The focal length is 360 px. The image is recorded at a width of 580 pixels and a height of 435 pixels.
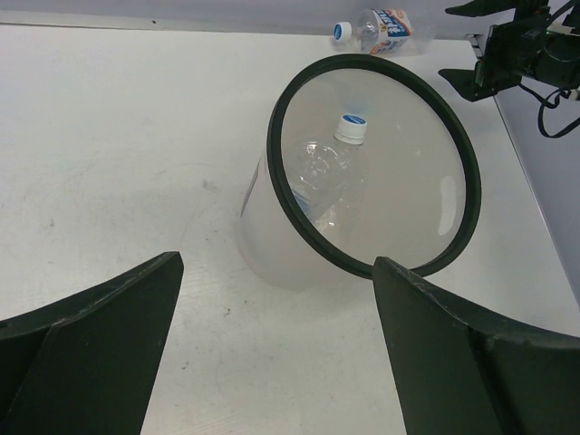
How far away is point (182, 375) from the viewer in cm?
41.9

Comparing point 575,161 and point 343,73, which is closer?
point 343,73

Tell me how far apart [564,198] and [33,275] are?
89.2cm

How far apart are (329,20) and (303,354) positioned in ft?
1.86

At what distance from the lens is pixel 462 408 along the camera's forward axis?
0.244 ft

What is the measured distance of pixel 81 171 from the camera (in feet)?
1.47

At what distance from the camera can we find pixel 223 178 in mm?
504

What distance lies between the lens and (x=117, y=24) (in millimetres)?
522

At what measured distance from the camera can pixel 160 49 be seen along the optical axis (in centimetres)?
53.1

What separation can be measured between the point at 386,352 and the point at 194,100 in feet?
1.51

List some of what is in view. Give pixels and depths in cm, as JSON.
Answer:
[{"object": "white cap", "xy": [351, 131], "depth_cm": 36.4}, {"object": "back wall", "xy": [272, 15], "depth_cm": 60.2}]

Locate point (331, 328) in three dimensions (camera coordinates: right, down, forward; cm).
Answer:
(6.0, 14.8, 49.2)

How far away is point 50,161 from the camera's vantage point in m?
0.44

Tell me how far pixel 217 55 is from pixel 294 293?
0.39 m

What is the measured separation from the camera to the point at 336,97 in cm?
33.4

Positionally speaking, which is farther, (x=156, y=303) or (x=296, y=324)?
(x=296, y=324)

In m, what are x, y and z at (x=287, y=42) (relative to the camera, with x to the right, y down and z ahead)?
(-0.001, -0.309, 0.611)

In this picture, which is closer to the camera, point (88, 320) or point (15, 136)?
point (88, 320)
